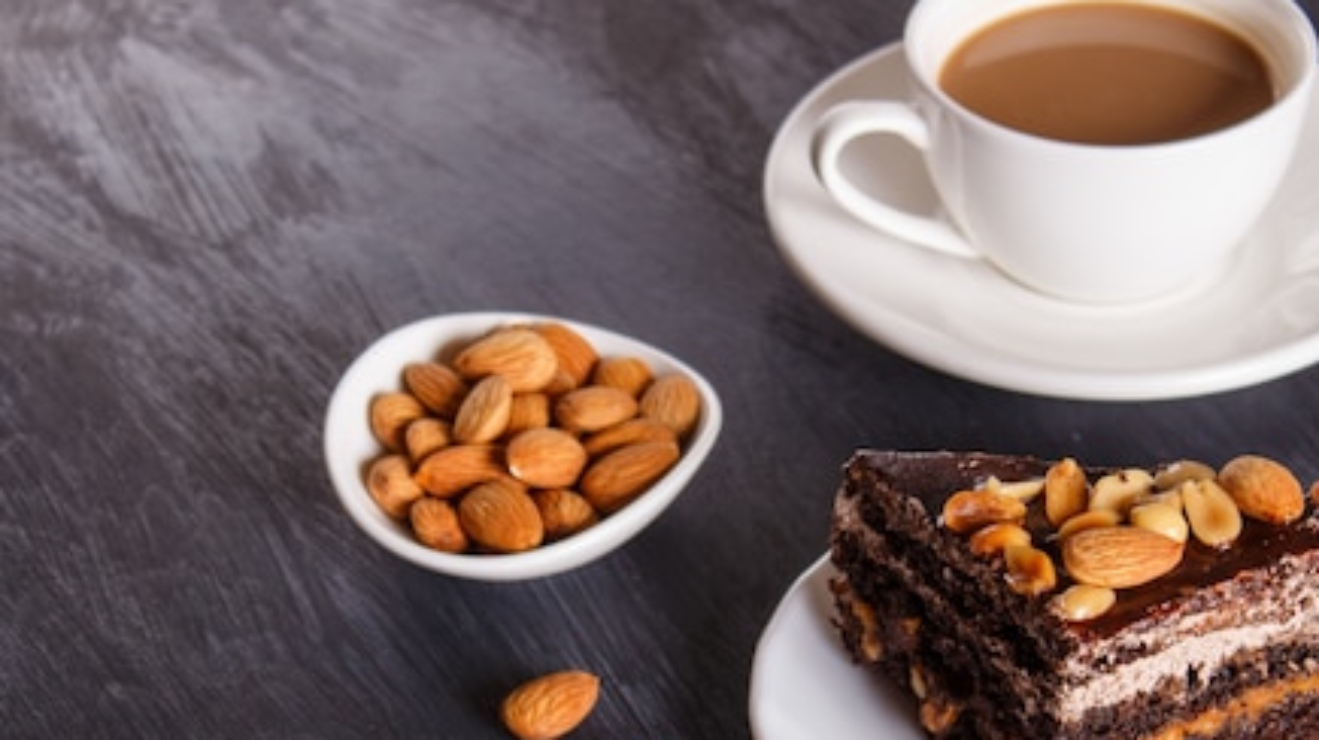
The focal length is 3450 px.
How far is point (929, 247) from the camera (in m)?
0.814
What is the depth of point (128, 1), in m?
0.970
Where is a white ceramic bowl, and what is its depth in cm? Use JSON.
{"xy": [441, 344], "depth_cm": 79.2}
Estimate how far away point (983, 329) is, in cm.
79.1
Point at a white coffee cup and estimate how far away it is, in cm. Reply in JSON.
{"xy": [1062, 180], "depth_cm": 77.5}
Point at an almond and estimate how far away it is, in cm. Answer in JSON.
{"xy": [1120, 556], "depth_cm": 66.5}
